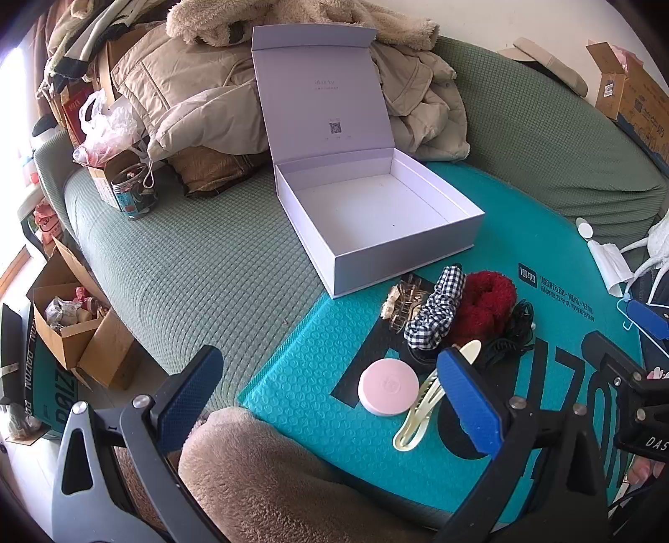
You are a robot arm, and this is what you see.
**Question:** Between pixel (145, 233) and pixel (420, 464), what's the distance? I need it in cm. Return JSON.
**Answer:** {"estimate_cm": 48.0}

**Question:** How far do you reckon pixel (358, 294) is from pixel (272, 85)? I need it in cm. Return JSON.
**Answer:** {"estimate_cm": 35.5}

**Question:** How far is it from pixel (478, 463) over to pixel (478, 432)? I need it in cm. Return JSON.
**Answer:** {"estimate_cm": 17.9}

**Question:** Compare pixel (478, 432) with pixel (272, 85): which one is closer to the camera? Return JSON.
**Answer:** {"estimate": "pixel (478, 432)"}

**Question:** Can you tell how far pixel (358, 294) is from the camera? I need it in cm. Return JSON.
**Answer:** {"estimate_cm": 28.0}

**Question:** quick q: pixel (478, 463) farther from cam than pixel (145, 233)? Return JSON.
**Answer:** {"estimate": false}

